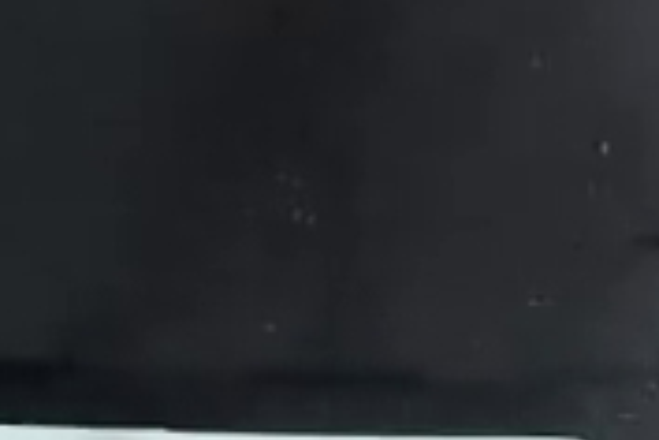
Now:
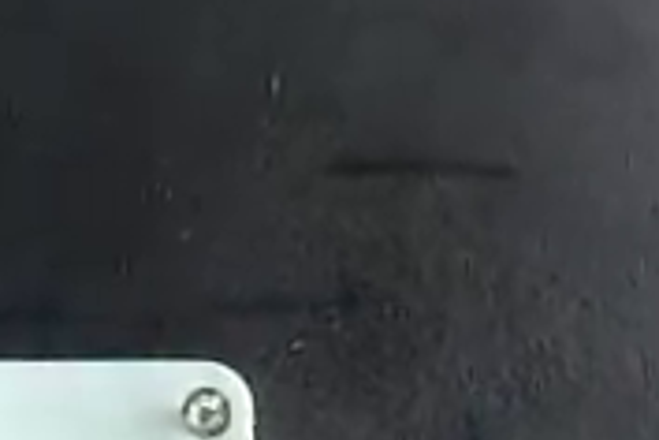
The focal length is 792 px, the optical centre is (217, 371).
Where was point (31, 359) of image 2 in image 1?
[397, 429]
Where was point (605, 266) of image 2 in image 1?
out of view
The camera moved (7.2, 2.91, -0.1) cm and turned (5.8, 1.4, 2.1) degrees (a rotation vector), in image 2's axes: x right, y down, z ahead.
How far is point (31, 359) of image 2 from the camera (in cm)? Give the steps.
Match in image 1: (397, 429)
Lens distortion: small
Without the rotation = (397, 429) rotated by (-5.8, -1.4, -2.1) degrees = (382, 504)
Disparity in x = 382 - 31 = 351 px
Pixels from centre = 382 - 217 = 165 px
Depth = (focal length * move right - pixels from centre * move ahead) / disparity = (792 * 7.2 - 165 * (-0.1)) / 351 = (5702.4 - (-16.5)) / 351 = 5718.9 / 351 = 16.3 cm
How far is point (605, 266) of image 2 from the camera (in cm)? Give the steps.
Match in image 1: out of view, so can't triangulate
Estimated depth ~ 17.4 cm
